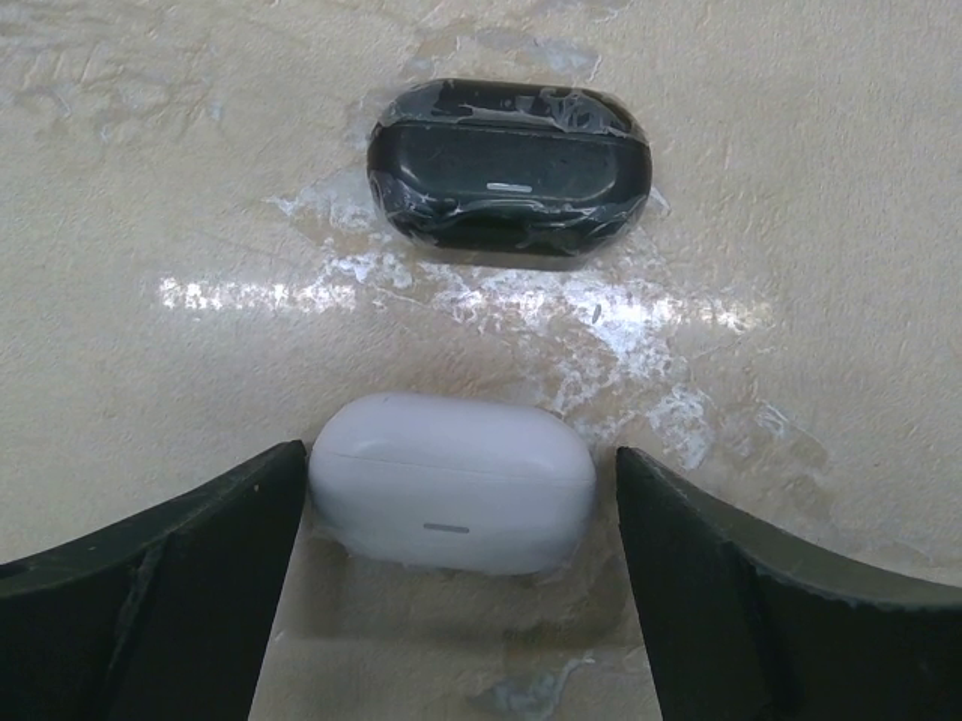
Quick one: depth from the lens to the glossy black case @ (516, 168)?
12.8 centimeters.

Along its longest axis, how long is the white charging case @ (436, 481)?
6.4 centimeters.

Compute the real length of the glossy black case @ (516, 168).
6.4 centimeters.

